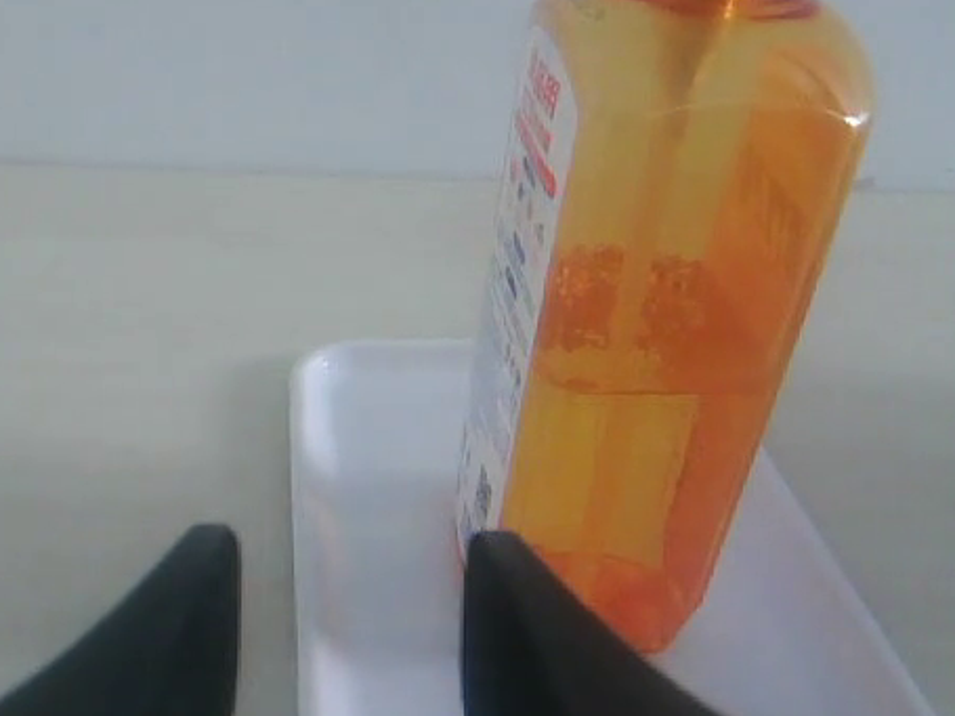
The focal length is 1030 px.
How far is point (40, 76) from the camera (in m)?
0.645
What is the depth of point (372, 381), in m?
0.484
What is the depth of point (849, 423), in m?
0.472
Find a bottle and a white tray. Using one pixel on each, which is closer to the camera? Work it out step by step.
Bottle: at (689, 135), depth ≈ 24.9 cm
White tray: at (781, 649), depth ≈ 35.6 cm
Depths: 24.9 < 35.6
Closer: bottle
